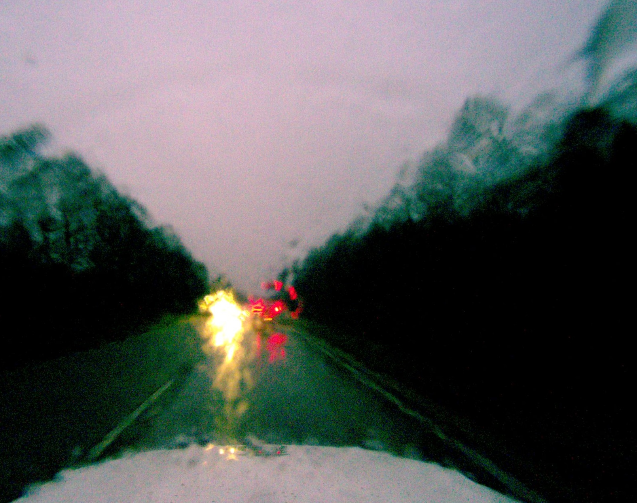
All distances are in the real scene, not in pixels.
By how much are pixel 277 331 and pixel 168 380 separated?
51.5 feet

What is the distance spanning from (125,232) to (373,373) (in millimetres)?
28520

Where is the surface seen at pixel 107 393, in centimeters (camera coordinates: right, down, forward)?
(-353, 235, 579)

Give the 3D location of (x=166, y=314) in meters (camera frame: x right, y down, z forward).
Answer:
(-15.19, 6.14, 36.51)

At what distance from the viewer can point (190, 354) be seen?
10.5 metres

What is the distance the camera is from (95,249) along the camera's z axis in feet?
71.1

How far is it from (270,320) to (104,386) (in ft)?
53.3

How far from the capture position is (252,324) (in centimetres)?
2226

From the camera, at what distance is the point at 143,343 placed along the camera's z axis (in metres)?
13.2

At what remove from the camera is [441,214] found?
927 inches

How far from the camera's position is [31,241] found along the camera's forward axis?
1618 cm

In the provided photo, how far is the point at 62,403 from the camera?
16.8 feet

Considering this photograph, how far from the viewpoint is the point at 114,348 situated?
1138cm

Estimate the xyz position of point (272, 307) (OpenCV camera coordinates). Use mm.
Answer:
(-2721, 3271, 22688)

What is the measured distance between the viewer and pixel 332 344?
1337 cm

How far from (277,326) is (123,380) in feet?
52.0
